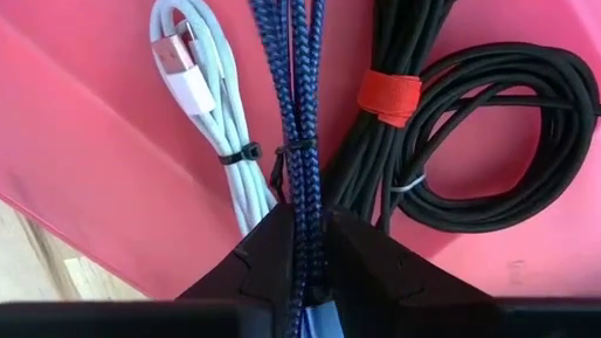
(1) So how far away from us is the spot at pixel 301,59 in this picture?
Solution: 9.9 cm
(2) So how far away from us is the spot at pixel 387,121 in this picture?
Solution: 14.3 cm
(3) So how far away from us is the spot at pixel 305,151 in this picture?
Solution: 9.9 cm
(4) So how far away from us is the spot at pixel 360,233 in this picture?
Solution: 8.6 cm
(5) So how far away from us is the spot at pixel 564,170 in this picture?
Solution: 16.6 cm
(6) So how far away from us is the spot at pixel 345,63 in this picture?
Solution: 15.8 cm
